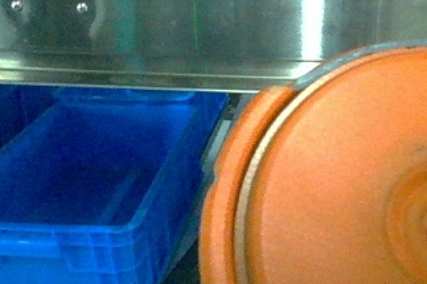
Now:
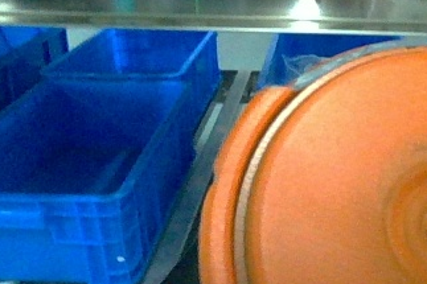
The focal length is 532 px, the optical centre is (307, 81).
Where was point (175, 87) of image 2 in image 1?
[184, 111]
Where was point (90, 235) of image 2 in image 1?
[103, 264]
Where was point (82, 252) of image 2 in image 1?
[95, 280]
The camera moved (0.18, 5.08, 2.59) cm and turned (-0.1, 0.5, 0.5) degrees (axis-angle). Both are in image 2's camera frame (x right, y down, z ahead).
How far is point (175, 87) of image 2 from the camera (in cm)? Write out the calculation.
Same point in image 1: (184, 111)
Lens distortion: small
Without the rotation = (184, 111) rotated by (0.1, -0.5, -0.5) degrees = (179, 111)
Parallax in y = 111 − 87 = 24 px
Pixels from centre = 111 − 81 = 30 px
Depth = (focal length × move down − pixels from centre × move ahead) / parallax = (532 × 5.08 − 30 × 2.59) / 24 = (2702.56 − 77.7) / 24 = 2624.86 / 24 = 109.4 cm
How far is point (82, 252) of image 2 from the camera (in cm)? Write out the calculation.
Same point in image 1: (95, 280)
Lens distortion: small
Without the rotation = (95, 280) rotated by (0.1, -0.5, -0.5) degrees = (91, 282)
Parallax in y = 282 − 252 = 30 px
Pixels from centre = 282 − 81 = 201 px
Depth = (focal length × move down − pixels from centre × move ahead) / parallax = (532 × 5.08 − 201 × 2.59) / 30 = (2702.56 − 520.59) / 30 = 2181.97 / 30 = 72.7 cm
